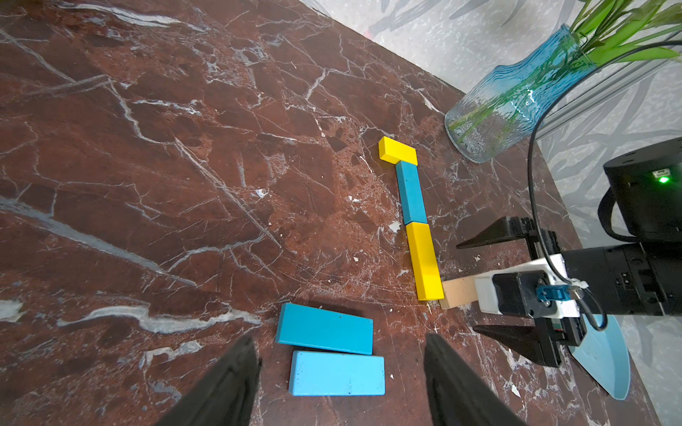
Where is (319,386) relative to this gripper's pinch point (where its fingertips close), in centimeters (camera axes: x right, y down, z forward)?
(-1.6, 8.3, 10.0)

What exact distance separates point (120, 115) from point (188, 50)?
0.364ft

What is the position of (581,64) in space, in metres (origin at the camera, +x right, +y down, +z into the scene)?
(0.341, -0.195, 0.334)

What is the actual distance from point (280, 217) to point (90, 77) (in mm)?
206

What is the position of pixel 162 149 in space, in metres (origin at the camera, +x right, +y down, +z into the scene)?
(-0.163, -0.054, 0.221)

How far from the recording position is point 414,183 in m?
0.34

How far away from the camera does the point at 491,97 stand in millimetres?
411

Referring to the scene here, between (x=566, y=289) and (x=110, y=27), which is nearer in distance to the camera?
(x=566, y=289)

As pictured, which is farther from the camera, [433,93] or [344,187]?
[433,93]

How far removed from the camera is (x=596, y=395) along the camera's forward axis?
1.232 ft

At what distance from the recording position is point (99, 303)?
0.17 m

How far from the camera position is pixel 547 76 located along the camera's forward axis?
0.36 meters

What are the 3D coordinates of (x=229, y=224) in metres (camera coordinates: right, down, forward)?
(-0.102, 0.011, 0.223)

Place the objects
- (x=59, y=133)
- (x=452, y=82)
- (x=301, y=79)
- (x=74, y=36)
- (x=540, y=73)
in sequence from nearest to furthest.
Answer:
1. (x=59, y=133)
2. (x=74, y=36)
3. (x=301, y=79)
4. (x=540, y=73)
5. (x=452, y=82)

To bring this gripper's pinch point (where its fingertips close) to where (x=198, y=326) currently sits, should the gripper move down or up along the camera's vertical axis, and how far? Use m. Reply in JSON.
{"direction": "down", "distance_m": 0.032}

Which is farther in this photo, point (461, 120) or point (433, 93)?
point (433, 93)

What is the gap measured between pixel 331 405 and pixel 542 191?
65.6cm

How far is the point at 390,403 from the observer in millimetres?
227

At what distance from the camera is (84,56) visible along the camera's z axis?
0.723 ft

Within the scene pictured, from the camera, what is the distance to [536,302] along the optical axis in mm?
196

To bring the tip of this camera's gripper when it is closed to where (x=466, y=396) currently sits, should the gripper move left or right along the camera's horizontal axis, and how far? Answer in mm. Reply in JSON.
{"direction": "right", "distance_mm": 34}

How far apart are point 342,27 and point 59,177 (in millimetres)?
449

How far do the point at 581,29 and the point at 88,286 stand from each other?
23.94 inches

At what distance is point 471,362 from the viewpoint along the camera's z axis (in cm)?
29.1

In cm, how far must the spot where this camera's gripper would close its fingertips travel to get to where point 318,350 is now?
13.7

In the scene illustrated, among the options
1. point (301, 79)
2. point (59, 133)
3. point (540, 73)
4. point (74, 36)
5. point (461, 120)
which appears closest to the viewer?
point (59, 133)

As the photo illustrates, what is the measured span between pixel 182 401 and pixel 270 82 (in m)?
0.33
